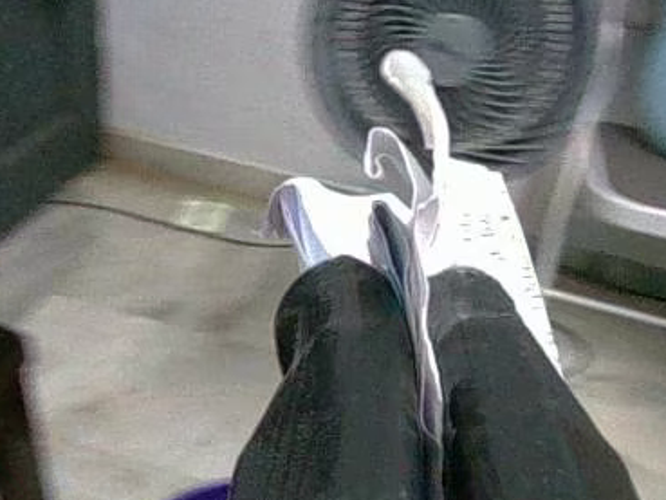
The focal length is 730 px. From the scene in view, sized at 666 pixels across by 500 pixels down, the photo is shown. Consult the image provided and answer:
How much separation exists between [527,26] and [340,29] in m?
0.162

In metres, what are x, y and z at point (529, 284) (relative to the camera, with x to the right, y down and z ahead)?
(0.033, 0.006, 0.124)

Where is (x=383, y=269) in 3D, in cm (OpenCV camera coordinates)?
(0.6, 0.2, 8.9)

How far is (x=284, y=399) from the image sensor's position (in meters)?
0.067

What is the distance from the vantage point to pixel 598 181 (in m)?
1.078

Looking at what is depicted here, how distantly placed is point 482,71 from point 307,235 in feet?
1.870

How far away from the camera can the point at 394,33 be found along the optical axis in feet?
2.131

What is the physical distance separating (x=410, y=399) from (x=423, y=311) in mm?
13

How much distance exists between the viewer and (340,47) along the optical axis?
0.663 meters

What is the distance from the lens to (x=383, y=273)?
8.7 centimetres

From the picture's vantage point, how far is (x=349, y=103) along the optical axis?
0.680 metres

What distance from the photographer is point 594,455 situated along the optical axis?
0.063 meters

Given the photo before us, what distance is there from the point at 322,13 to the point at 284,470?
24.74 inches

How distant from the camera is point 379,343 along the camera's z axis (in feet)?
0.232
